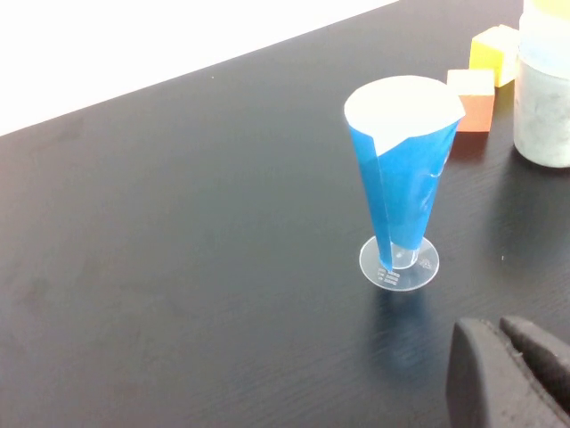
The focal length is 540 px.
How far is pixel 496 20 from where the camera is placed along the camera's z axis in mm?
617

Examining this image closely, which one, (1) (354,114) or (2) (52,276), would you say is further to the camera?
(2) (52,276)

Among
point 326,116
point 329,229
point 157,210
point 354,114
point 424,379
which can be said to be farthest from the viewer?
point 326,116

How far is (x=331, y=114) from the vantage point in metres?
0.53

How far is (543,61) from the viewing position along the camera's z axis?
1.232ft

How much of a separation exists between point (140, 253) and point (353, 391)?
0.20 metres

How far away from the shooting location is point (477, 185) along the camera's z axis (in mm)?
429

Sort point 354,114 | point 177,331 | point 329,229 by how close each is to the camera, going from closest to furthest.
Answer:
point 354,114, point 177,331, point 329,229

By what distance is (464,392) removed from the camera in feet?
0.34

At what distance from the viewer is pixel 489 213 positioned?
15.94 inches

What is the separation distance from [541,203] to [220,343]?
255 millimetres

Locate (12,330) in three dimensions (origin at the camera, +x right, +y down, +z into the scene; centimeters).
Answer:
(-19.6, 7.9, 39.0)

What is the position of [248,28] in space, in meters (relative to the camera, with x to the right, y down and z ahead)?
(-0.046, -0.224, 0.640)

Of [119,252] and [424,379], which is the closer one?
[424,379]

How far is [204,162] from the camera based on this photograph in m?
0.50

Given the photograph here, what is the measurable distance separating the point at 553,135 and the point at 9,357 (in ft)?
1.38

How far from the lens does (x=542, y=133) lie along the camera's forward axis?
1.352ft

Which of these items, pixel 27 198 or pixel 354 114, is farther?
pixel 27 198

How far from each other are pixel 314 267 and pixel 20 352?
8.33 inches

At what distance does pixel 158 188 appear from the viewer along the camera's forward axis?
1.588 feet

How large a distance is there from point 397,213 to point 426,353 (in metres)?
0.09

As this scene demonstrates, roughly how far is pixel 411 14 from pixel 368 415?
0.51m

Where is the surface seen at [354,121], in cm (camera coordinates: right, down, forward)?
(3.5, -5.1, 28.2)
